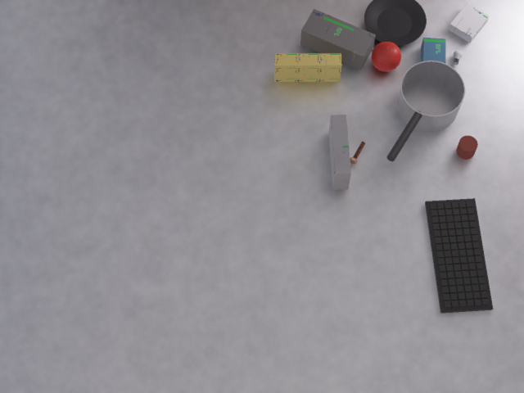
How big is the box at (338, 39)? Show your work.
True span ≈ 19.5 cm
Edges: (304, 25), (370, 53)
Span in the image = √((370 - 304)² + (53 - 25)²) = 72 px
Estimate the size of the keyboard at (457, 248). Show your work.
True span ≈ 29.9 cm
Edges: (450, 200), (466, 311)
Span in the image = √((466 - 450)² + (311 - 200)²) = 112 px
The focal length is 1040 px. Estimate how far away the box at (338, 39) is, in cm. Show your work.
Depth = focal length · true span / span in the image = 1040 · 19.5 / 72 = 281.7 cm
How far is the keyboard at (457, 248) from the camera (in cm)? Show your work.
Depth = focal length · true span / span in the image = 1040 · 29.9 / 112 = 277.6 cm
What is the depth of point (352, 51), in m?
2.804
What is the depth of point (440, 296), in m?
2.579
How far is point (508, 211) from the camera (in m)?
2.689
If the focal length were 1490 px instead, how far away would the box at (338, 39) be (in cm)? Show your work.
Depth = focal length · true span / span in the image = 1490 · 19.5 / 72 = 403.5 cm
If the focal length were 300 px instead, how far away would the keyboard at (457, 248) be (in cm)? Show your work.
Depth = focal length · true span / span in the image = 300 · 29.9 / 112 = 80.1 cm
